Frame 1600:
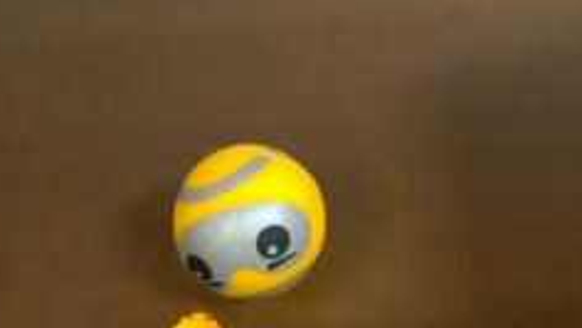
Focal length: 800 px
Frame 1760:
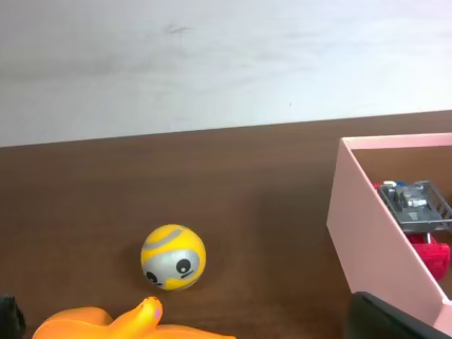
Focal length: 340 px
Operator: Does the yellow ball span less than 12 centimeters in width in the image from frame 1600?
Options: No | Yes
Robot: Yes
